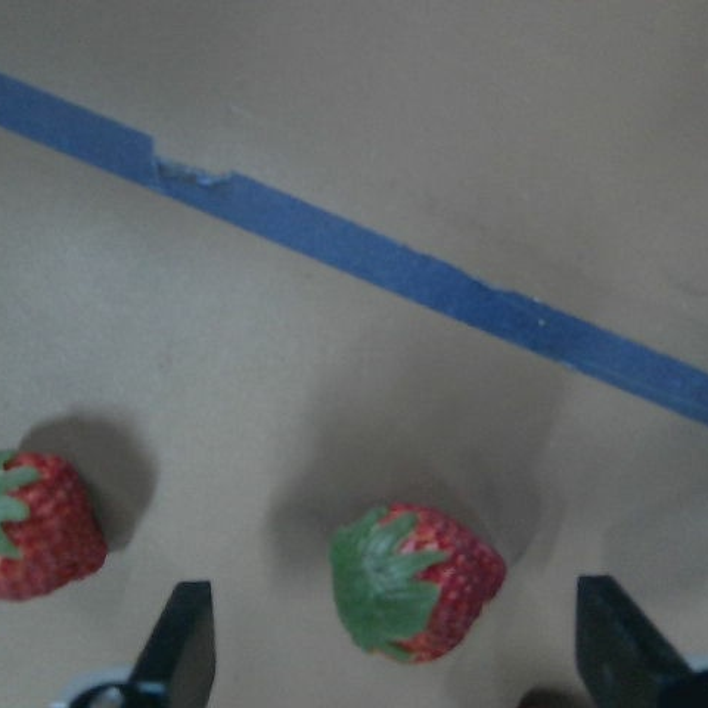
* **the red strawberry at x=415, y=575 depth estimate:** 12.9 cm
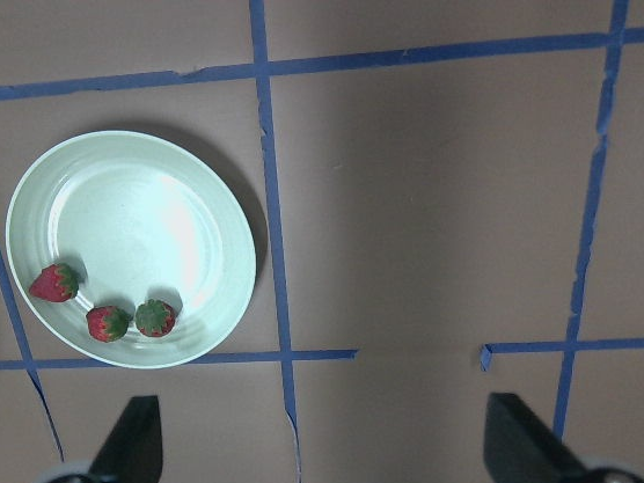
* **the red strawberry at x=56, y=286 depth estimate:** 42.8 cm
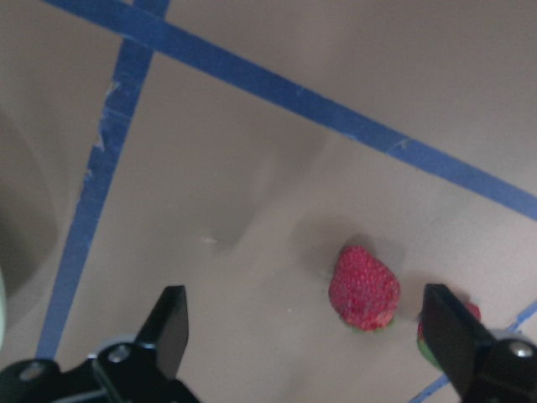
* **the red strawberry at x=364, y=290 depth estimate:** 16.8 cm
